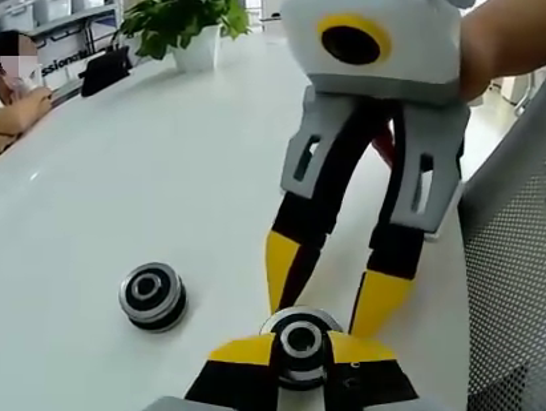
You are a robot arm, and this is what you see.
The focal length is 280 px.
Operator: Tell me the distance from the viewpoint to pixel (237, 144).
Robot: roughly 31.9 centimetres
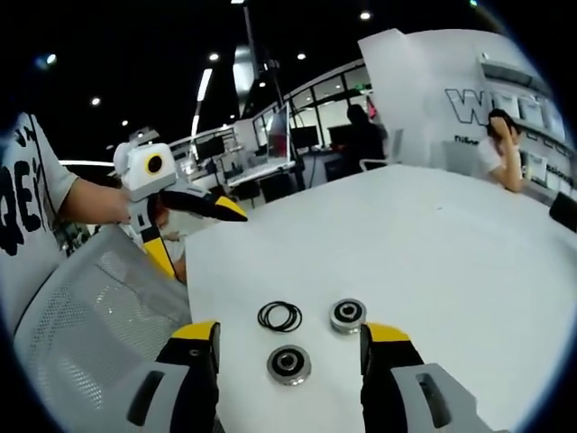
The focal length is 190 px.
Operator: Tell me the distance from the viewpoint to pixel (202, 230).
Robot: roughly 56.9 centimetres
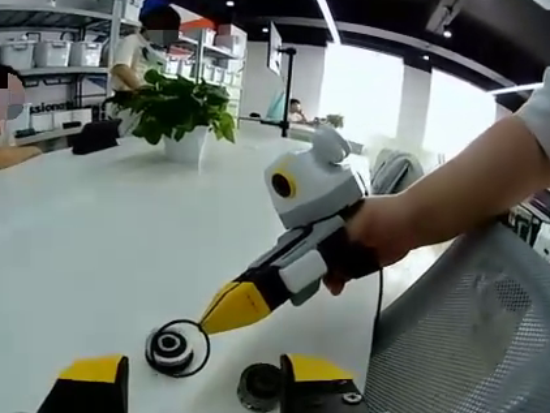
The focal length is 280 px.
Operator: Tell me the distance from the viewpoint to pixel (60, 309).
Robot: roughly 21.1 centimetres
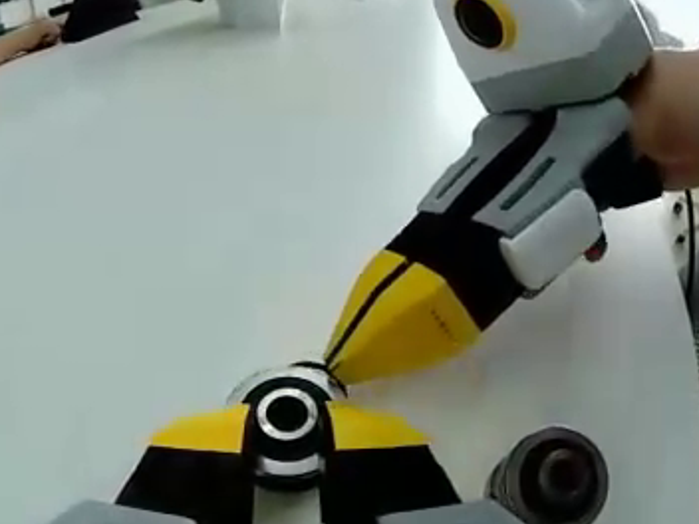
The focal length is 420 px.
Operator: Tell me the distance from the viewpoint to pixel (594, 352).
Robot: roughly 17.2 centimetres
